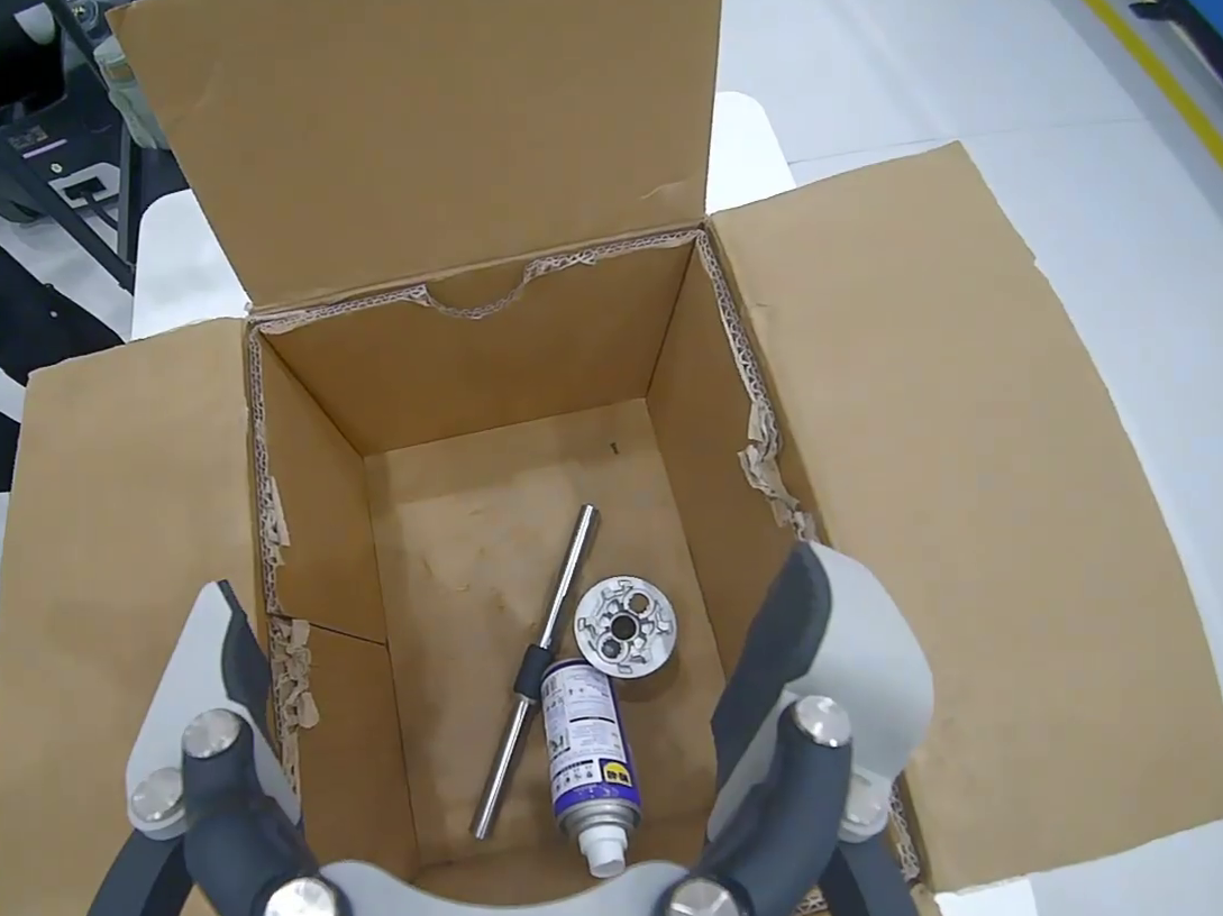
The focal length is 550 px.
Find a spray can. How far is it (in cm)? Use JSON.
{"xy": [592, 767], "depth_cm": 26.6}
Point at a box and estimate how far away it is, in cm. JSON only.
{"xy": [441, 149], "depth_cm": 22.5}
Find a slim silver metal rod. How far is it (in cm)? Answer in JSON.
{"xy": [502, 767], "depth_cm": 32.6}
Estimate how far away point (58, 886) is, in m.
0.196
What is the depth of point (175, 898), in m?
0.075
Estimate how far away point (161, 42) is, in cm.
18.4
